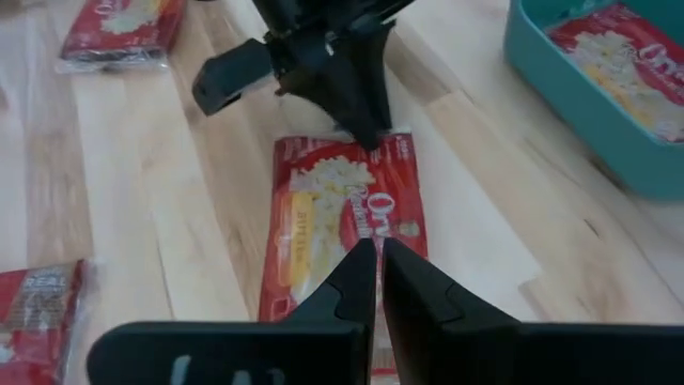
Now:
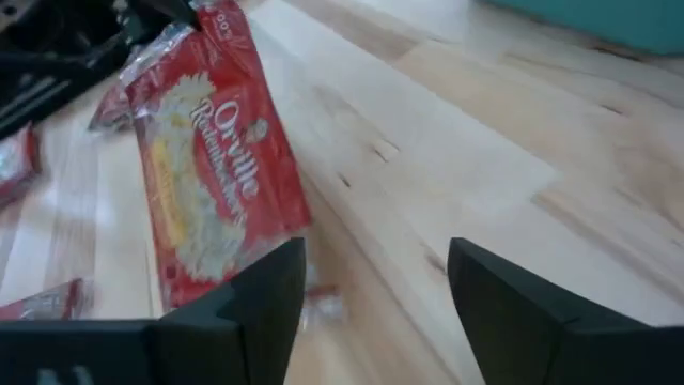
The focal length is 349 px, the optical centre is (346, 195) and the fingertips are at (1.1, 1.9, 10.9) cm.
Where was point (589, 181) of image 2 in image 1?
[562, 284]
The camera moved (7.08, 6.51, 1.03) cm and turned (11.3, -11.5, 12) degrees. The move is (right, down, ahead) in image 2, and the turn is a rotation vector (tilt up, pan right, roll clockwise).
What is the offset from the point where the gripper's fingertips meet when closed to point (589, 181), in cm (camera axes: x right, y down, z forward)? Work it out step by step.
Match in image 1: (562, 284)
Lens distortion: small
Corrected for the turn = (562, 284) rotated by (-11.3, 11.5, -12) degrees = (721, 317)
Parallax in y = 317 - 181 = 136 px
Pixels from centre = 317 - 195 = 122 px
Depth = (focal length * move down - pixels from centre * move ahead) / parallax = (349 * 6.51 - 122 * 1.03) / 136 = (2271.99 - 125.66) / 136 = 2146.33 / 136 = 15.8 cm
Right of the camera ~ 11.2 cm
Down from the camera ~ -0.6 cm
From the fingertips = (right, down, depth) - fingertips = (11.2, -0.6, 15.8) - (1.1, 1.9, 10.9) = (10.1, -2.5, 4.9) cm
If I closed now, would that point be between the fingertips? no
